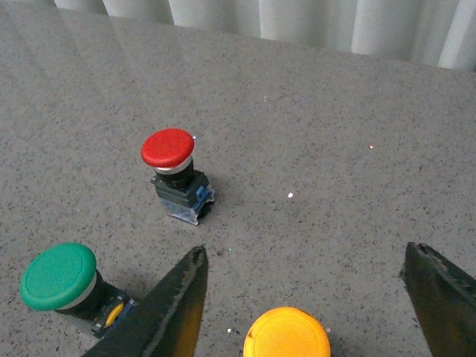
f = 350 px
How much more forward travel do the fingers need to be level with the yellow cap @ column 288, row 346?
0.7 in along the approach axis.
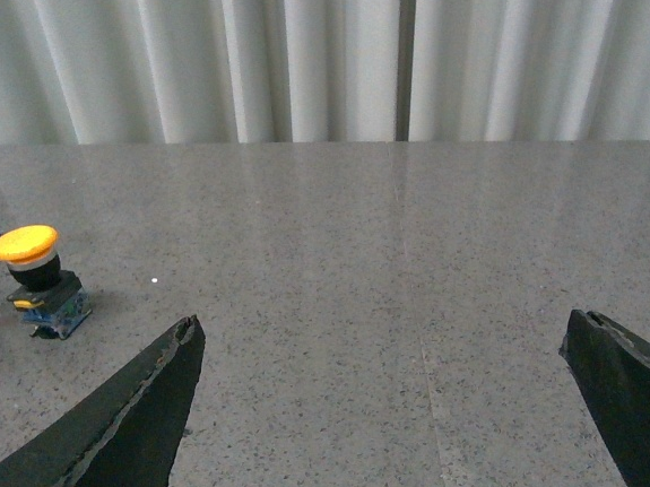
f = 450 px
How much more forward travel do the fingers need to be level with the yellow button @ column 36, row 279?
6.3 in along the approach axis.
